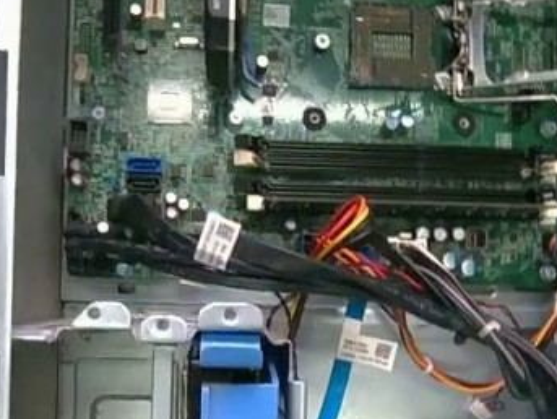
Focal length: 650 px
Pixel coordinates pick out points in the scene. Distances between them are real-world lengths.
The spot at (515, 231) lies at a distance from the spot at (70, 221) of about 22 centimetres.
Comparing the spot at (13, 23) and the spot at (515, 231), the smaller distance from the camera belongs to the spot at (13, 23).
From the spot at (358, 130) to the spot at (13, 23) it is 20 centimetres.
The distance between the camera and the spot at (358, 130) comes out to 33 centimetres.
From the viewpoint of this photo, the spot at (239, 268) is 24 centimetres away.
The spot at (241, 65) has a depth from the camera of 31 centimetres.
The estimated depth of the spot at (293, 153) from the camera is 31 centimetres.
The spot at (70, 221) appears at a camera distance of 30 centimetres.
